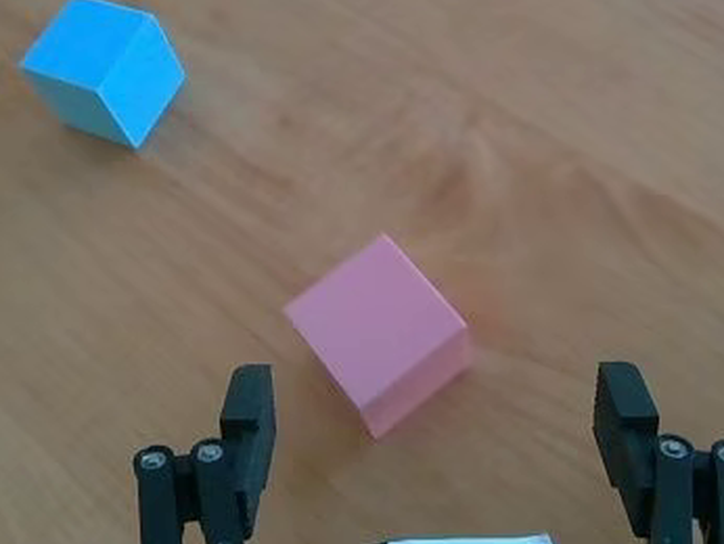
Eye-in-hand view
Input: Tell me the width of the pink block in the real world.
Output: 3.0 centimetres.
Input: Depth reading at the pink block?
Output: 18.3 centimetres.
